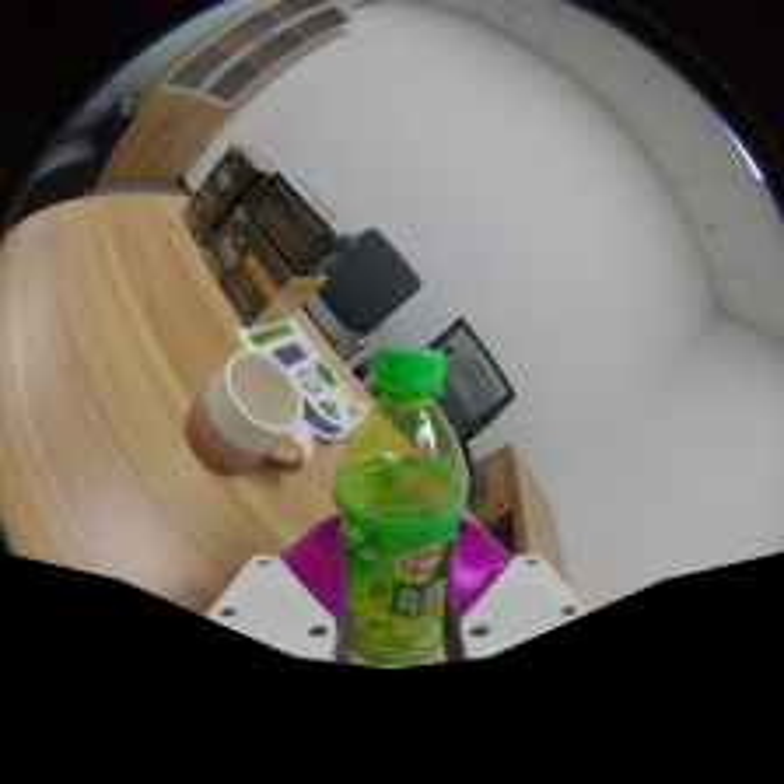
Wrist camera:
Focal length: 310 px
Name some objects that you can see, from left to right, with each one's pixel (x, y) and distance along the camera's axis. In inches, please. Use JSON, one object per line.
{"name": "dark cardboard box", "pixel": [239, 173], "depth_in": 11.5}
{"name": "ceramic mug", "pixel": [250, 407], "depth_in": 10.3}
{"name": "dark cardboard box", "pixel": [257, 285], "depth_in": 13.1}
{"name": "dark cardboard box", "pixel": [292, 218], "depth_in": 11.8}
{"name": "sticker sheet", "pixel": [330, 411], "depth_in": 16.1}
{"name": "black office chair", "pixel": [369, 281], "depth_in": 49.2}
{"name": "black office chair", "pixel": [474, 393], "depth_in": 44.2}
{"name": "wooden drawer cabinet", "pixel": [509, 502], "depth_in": 38.6}

